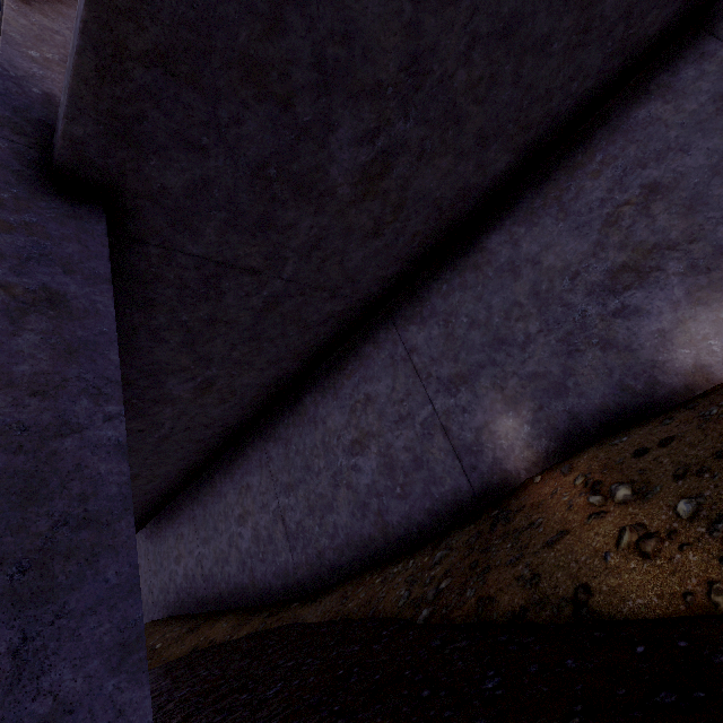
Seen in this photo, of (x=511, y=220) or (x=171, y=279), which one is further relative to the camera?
(x=511, y=220)

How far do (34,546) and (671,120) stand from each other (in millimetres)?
5313

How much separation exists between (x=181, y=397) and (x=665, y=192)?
6.32 m

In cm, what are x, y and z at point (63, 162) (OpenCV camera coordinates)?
(-196, -131, 238)

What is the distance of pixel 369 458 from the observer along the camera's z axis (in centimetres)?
543

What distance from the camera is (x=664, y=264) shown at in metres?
3.19

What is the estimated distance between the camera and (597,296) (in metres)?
3.53

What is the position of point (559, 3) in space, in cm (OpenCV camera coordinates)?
(144, -260, 263)

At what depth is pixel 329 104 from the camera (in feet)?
8.73

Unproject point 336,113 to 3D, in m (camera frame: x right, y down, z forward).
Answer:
(-0.19, -1.87, 2.73)

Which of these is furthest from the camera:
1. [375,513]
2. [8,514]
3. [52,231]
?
[375,513]

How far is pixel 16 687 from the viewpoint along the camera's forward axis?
1261 mm

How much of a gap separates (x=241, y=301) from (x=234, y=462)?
5.28 metres

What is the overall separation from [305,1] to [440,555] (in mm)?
4534

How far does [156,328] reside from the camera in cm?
405

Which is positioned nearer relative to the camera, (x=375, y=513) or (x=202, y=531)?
(x=375, y=513)

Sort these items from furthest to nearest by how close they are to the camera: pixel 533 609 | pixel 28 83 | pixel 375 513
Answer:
pixel 375 513
pixel 28 83
pixel 533 609

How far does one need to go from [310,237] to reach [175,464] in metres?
6.71

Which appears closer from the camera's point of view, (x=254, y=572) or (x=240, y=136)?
(x=240, y=136)

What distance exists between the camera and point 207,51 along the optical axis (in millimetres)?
2156

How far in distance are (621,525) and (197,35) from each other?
3698 mm

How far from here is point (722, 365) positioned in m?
2.90

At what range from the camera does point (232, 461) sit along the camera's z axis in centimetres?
832
